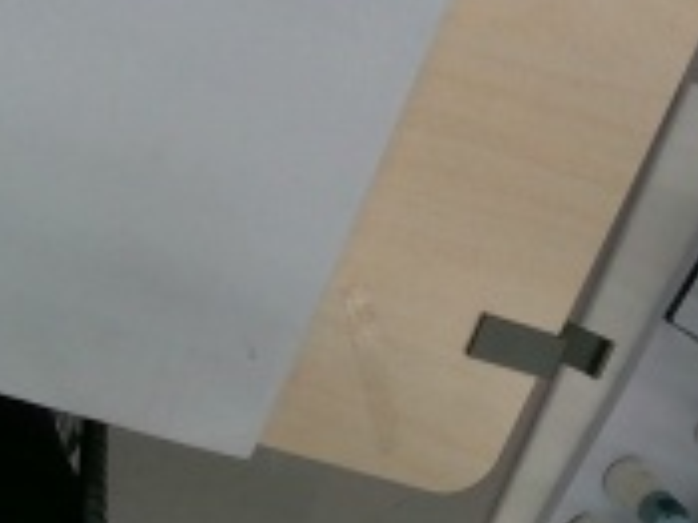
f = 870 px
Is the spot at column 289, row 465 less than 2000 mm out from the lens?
Yes.

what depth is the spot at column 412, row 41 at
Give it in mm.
Maybe 379 mm.

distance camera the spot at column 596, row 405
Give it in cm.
I'd say 154.1 cm.

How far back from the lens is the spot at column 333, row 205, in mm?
Depth: 393 mm.

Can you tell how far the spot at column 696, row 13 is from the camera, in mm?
436 mm from the camera.

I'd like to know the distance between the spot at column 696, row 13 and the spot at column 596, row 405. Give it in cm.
I get 119.0 cm.

